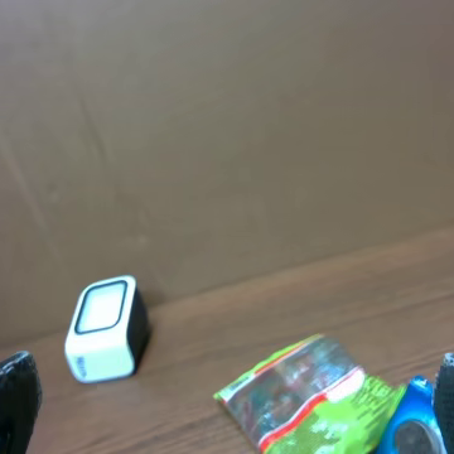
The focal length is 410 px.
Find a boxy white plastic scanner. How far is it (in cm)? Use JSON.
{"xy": [107, 333], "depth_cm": 52.8}
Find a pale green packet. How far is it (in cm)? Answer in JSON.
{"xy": [307, 404], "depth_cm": 37.6}
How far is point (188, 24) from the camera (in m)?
0.536
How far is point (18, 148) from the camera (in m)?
0.592
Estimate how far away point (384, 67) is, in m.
0.555
